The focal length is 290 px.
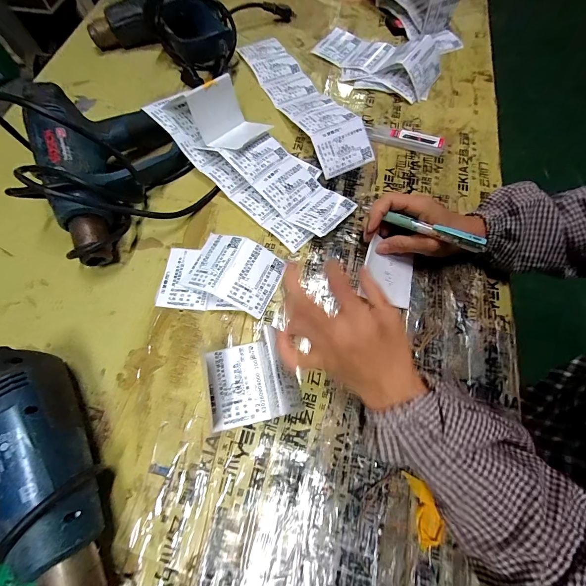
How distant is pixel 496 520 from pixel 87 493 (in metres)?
0.325

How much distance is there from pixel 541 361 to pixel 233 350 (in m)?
1.004

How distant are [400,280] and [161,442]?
1.043ft

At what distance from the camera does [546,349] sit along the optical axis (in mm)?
883

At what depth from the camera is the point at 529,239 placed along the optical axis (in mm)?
324

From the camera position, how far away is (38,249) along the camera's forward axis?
1.295ft

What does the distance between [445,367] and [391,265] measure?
13.1 centimetres

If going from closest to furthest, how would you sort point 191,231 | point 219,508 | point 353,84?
point 219,508 < point 191,231 < point 353,84

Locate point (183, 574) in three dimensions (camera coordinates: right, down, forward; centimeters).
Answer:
(-9.6, 24.8, 25.8)

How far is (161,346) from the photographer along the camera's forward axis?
0.335 metres

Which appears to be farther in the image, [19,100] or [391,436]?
[19,100]

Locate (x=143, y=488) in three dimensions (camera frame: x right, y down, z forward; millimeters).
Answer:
(-144, 187, 282)

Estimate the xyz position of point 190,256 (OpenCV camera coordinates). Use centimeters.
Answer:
(-13.3, -4.7, 38.1)

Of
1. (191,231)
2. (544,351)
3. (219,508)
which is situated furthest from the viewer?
(544,351)

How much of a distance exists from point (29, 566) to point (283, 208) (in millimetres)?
401

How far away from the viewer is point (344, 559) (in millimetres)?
260

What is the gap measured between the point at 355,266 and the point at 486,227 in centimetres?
15.1

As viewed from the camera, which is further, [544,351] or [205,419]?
[544,351]

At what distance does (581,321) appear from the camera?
33.02 inches

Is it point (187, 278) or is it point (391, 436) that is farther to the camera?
point (187, 278)

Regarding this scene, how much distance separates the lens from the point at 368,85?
49.9 centimetres

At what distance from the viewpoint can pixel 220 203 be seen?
41.3 cm

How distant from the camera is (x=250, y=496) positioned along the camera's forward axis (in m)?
0.277
